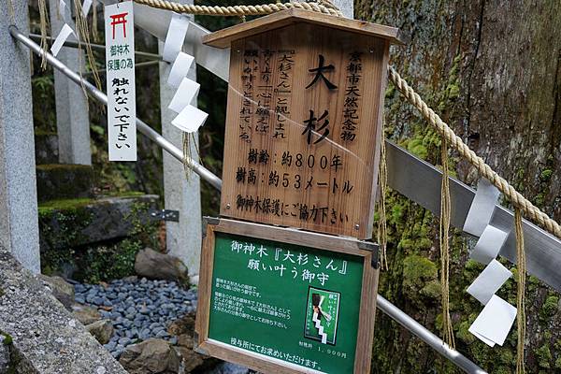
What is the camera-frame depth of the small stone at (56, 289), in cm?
271.5
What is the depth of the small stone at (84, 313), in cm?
268.8
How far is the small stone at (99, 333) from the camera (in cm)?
250.8
